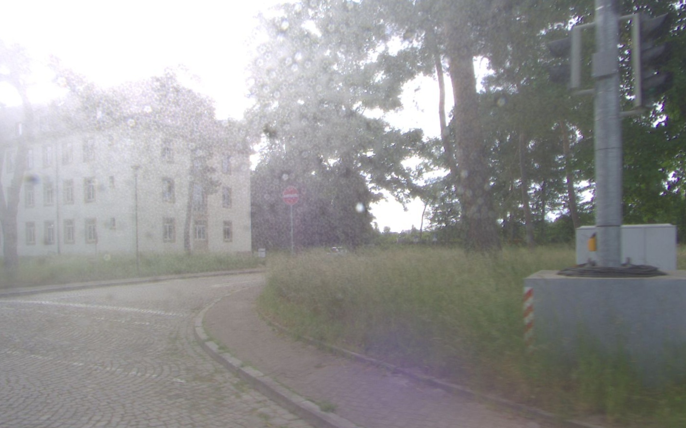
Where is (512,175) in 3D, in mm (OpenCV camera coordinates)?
(15571, -3337, 44831)

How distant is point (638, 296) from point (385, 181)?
15762 mm

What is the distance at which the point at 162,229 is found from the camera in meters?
42.2

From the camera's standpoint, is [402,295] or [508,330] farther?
[402,295]

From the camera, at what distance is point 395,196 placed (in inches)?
807

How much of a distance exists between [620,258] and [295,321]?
495 centimetres

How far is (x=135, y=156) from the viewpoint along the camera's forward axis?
131ft

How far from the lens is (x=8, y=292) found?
53.5 ft

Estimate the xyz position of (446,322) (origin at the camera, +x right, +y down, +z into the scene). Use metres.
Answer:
(1.18, 1.20, 5.42)

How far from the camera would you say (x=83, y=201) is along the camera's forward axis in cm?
4218

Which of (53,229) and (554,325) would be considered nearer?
(554,325)

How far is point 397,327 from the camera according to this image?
6302mm

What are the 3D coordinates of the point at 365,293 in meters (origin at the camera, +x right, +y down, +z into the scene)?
(0.36, 1.24, 7.64)

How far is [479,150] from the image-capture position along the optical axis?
11348 millimetres

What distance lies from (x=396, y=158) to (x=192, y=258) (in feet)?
58.4

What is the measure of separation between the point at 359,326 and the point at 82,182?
4311 centimetres

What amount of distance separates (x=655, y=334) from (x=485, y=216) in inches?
288

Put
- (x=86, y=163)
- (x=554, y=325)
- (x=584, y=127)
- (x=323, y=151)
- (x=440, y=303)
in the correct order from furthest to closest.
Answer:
(x=86, y=163), (x=323, y=151), (x=584, y=127), (x=440, y=303), (x=554, y=325)

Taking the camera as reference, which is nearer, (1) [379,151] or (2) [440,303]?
(2) [440,303]

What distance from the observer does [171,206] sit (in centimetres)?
4339

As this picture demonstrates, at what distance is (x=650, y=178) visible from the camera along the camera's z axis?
581 inches

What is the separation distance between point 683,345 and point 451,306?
7.65ft

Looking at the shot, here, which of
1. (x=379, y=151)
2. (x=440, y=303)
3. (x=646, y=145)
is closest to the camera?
(x=440, y=303)
